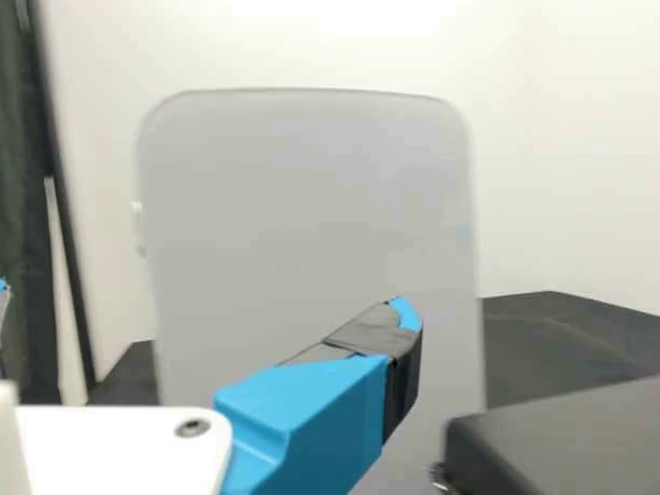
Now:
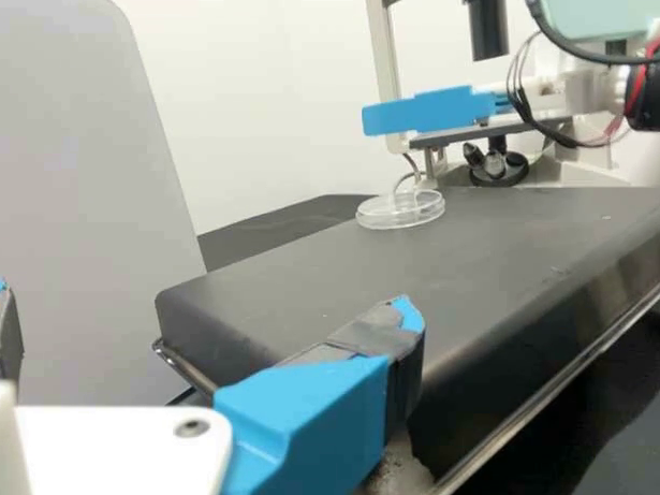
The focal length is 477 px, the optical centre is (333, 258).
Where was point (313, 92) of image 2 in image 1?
[563, 183]
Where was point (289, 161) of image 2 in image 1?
[518, 249]
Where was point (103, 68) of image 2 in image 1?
[444, 179]
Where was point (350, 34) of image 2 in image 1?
[626, 129]
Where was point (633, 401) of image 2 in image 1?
out of view
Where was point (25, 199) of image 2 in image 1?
[356, 300]
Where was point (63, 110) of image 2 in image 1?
[404, 218]
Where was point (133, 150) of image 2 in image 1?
[450, 261]
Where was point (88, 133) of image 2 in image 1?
[418, 242]
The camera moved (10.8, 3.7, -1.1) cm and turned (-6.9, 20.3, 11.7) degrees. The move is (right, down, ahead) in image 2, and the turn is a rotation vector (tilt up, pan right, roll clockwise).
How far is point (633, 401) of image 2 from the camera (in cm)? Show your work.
Same point in image 1: out of view, so can't triangulate
Depth ≈ 28.3 cm
